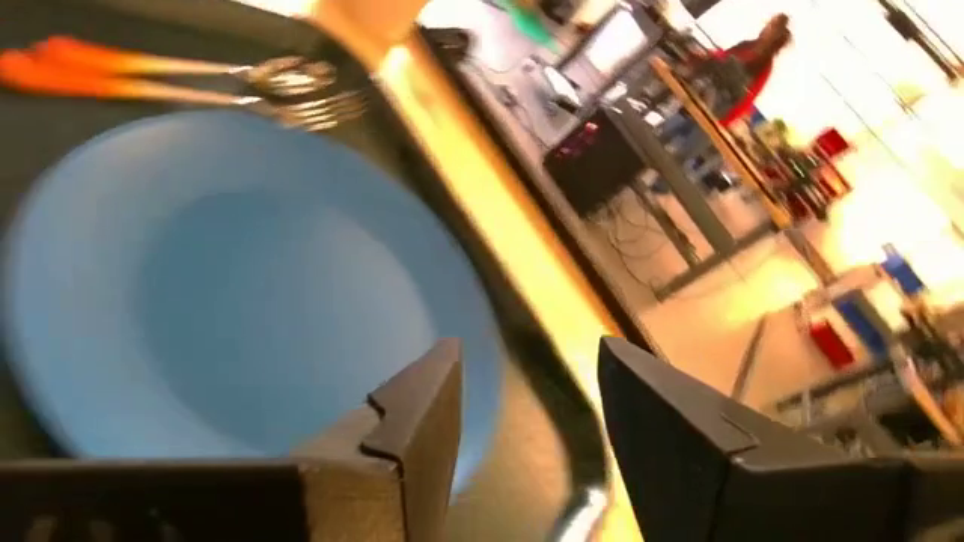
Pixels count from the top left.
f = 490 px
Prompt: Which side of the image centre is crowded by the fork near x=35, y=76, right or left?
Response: left

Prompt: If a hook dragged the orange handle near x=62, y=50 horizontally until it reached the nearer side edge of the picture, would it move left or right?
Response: left

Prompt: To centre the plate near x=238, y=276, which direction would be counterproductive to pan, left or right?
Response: right

